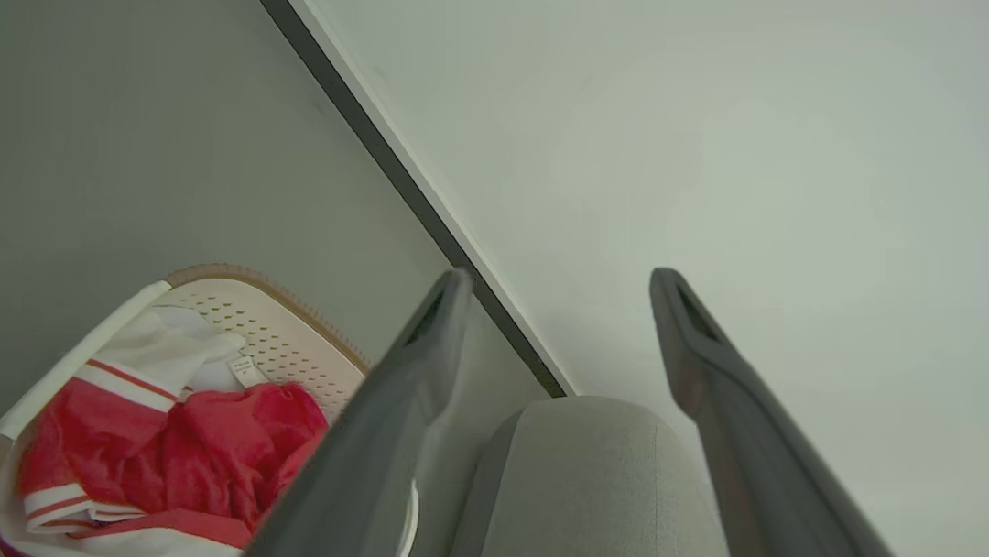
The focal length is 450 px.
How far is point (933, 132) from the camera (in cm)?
57.2
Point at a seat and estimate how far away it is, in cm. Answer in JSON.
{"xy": [585, 475], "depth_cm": 60.4}
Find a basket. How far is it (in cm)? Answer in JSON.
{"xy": [284, 332], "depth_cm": 40.4}
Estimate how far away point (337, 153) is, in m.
0.672
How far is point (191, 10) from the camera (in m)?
0.523
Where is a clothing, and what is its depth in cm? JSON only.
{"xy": [210, 448], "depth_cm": 35.0}
